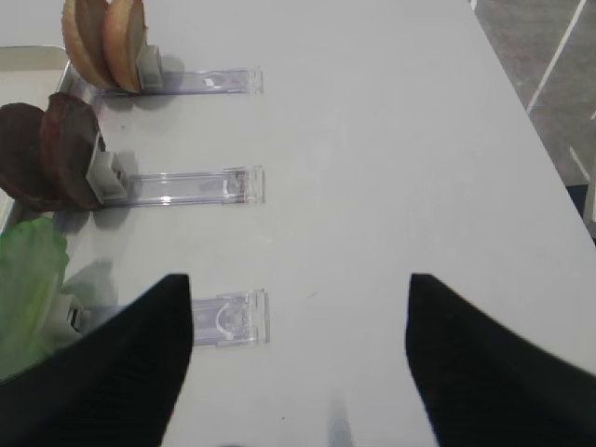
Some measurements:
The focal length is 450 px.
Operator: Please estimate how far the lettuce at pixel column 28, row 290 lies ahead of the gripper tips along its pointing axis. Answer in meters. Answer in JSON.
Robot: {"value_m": 0.135}
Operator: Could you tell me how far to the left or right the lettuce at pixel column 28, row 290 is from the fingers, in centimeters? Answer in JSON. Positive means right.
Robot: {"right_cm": -16.3}
